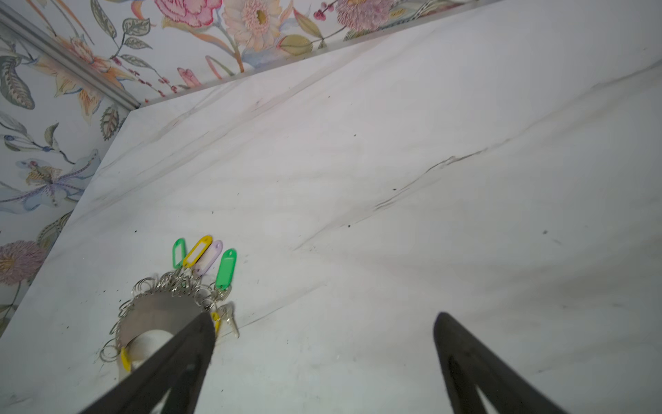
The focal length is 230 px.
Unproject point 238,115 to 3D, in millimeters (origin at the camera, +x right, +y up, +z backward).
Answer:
(-158, 141, -436)

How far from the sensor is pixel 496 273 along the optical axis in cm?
18.9

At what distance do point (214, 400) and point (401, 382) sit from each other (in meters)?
0.195

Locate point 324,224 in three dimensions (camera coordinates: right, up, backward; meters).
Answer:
(0.002, -0.031, -0.272)

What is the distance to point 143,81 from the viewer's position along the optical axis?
2.063 ft

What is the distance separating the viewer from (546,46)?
9.68 inches

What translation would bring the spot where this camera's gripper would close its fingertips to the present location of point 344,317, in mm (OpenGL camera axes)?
(22, -60, -129)

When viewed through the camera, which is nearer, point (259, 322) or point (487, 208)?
point (487, 208)

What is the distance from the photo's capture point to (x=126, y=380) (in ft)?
0.205

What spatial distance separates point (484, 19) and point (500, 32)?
33mm

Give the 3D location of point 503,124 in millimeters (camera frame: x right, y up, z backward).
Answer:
(183, 67, -233)

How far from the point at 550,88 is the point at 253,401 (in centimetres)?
41.2

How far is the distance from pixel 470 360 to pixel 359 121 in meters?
0.278

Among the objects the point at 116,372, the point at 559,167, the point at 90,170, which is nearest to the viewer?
the point at 559,167

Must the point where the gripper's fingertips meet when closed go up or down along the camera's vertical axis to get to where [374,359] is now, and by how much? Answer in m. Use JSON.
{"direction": "down", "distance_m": 0.082}

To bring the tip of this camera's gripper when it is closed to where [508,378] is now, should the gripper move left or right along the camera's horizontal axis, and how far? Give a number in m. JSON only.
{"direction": "right", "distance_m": 0.050}

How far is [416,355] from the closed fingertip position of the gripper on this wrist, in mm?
143

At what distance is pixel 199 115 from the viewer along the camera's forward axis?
50.0 centimetres

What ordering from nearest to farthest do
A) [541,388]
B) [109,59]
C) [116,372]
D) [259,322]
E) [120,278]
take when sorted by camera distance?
[541,388]
[259,322]
[116,372]
[120,278]
[109,59]

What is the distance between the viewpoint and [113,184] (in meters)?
0.535

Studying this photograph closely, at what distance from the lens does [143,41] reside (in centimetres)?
51.2

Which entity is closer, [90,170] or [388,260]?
[388,260]

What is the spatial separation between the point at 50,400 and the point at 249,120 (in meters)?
0.495

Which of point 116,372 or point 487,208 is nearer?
point 487,208

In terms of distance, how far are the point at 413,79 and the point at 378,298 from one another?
0.839ft

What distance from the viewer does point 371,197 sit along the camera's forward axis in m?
0.261

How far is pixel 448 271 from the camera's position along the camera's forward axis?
0.204m
